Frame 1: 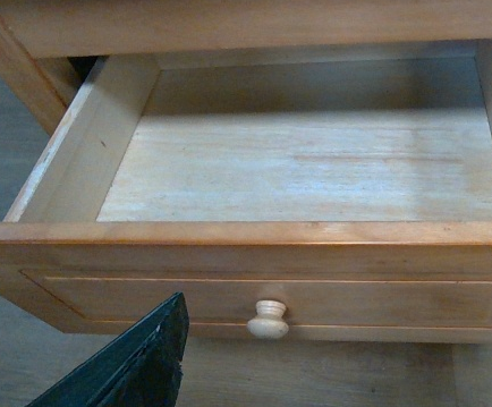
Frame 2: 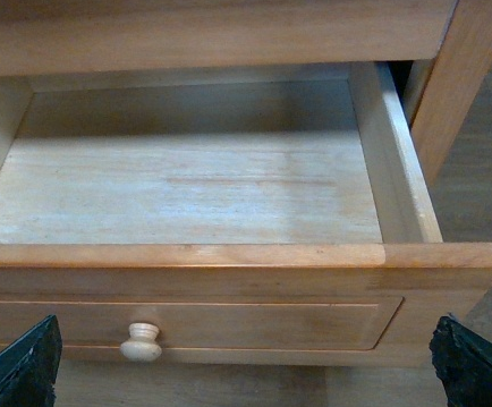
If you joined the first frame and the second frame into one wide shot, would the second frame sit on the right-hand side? Yes
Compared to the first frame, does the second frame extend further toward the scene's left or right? Right
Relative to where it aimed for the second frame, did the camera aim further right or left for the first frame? Left
